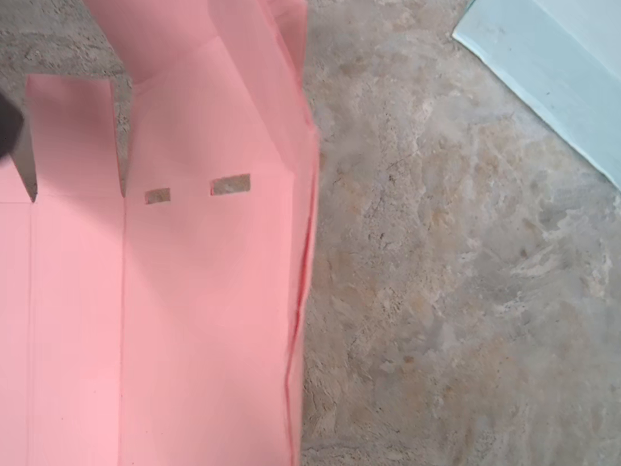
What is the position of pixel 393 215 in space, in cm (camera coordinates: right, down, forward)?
(4.7, -0.7, 22.9)

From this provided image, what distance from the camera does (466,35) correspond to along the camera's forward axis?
0.862 ft

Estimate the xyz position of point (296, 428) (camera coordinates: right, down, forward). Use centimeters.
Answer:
(-0.3, 4.0, 7.9)

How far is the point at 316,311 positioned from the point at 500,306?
0.109 metres

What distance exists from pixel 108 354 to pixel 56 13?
7.16 inches

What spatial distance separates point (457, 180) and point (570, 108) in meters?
0.079

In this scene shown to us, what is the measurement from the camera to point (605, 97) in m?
0.240

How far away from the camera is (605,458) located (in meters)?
0.220

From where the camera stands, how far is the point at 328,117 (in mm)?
236

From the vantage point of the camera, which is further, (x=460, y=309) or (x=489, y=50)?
(x=489, y=50)

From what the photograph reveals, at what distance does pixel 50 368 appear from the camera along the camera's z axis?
157 mm

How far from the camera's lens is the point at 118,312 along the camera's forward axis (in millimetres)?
165

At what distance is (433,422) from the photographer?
205 mm

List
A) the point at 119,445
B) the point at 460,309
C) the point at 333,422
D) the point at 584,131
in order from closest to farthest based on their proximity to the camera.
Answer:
1. the point at 119,445
2. the point at 333,422
3. the point at 460,309
4. the point at 584,131

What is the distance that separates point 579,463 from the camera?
216mm

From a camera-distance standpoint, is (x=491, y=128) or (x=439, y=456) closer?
(x=439, y=456)
